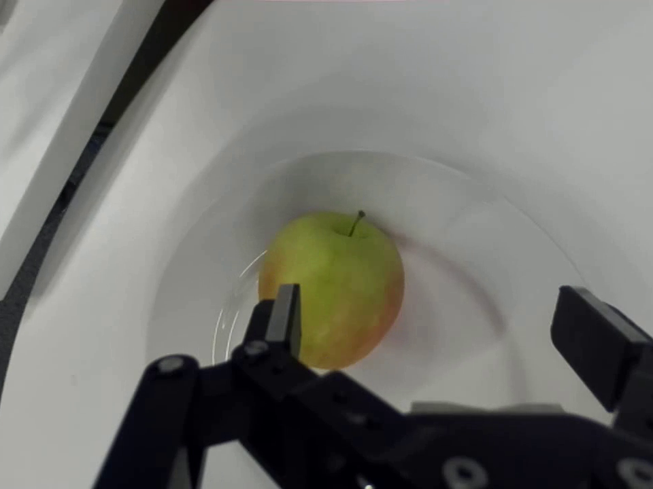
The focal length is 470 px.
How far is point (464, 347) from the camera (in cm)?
23.8
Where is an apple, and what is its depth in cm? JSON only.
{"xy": [332, 255], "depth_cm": 20.4}
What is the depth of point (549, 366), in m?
0.217
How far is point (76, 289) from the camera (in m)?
0.335
